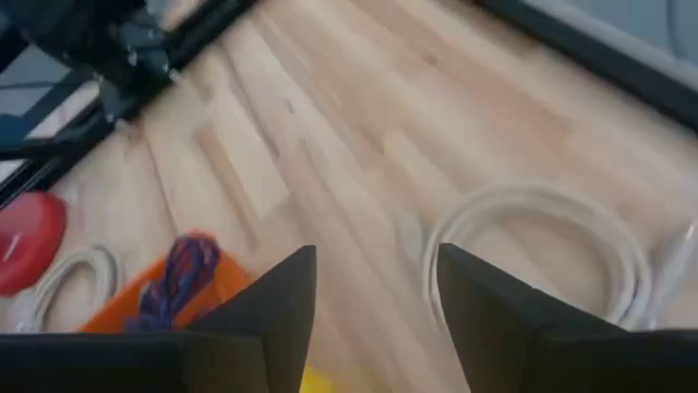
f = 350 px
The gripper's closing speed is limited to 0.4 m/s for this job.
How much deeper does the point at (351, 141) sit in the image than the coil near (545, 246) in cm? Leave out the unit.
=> 10.0
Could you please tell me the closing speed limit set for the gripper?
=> 0.4 m/s
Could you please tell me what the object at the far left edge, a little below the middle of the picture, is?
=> A round red object
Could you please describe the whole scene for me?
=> The view looks down past two dark gripper fingers at a light wooden surface made of joined strips. Coiled pale cables, a round red object and an orange item with dark cord on it are spread around. The picture is somewhat blurry, and dark bars cross the upper corners.
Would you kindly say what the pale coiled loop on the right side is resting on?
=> The pale coiled loop is resting on the wooden surface.
